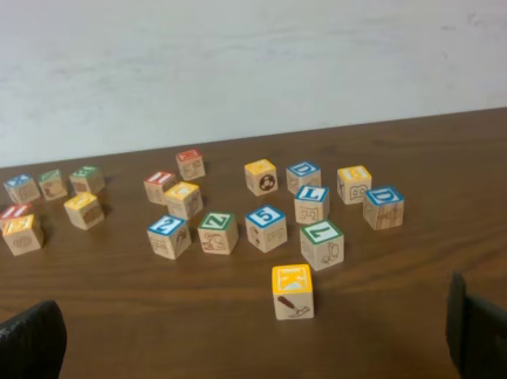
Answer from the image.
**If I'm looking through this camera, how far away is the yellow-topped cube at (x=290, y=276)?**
11.7 inches.

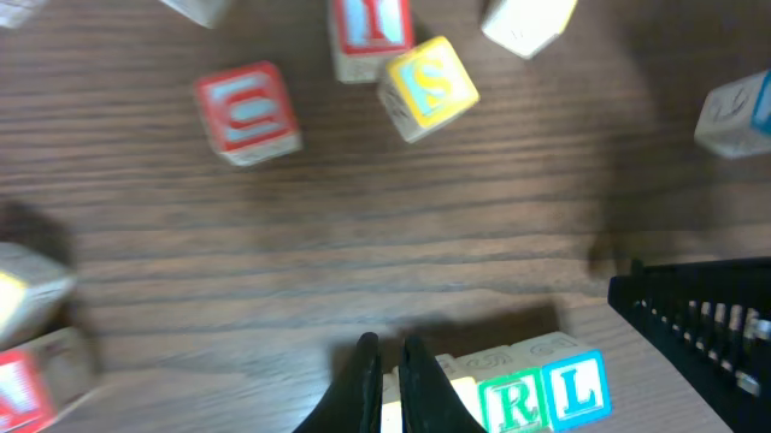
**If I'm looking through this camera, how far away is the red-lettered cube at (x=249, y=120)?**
5.9 inches.

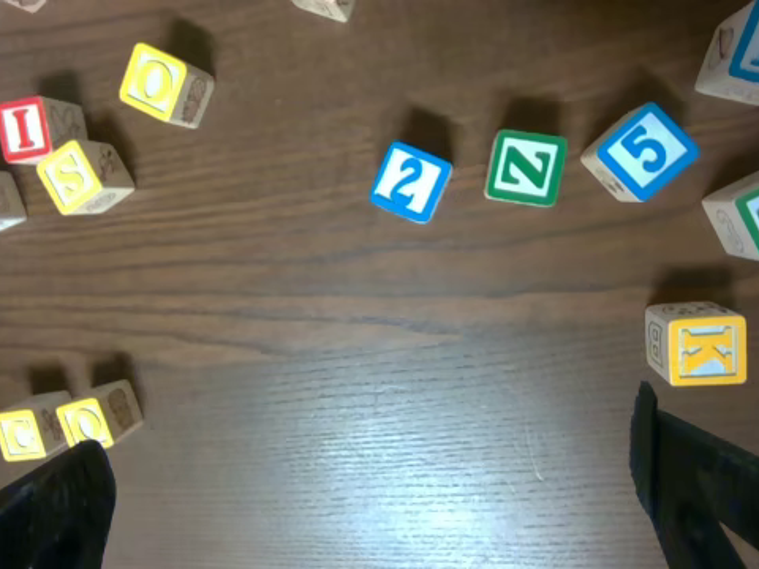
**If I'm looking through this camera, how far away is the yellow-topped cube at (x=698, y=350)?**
8.7 inches.

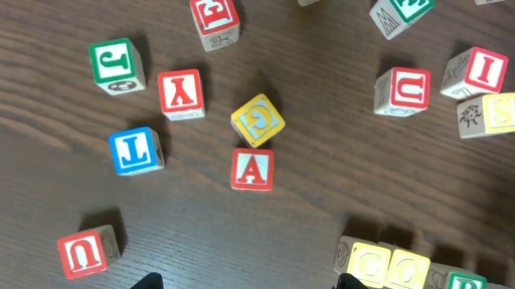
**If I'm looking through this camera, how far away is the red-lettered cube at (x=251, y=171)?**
9.4 inches.

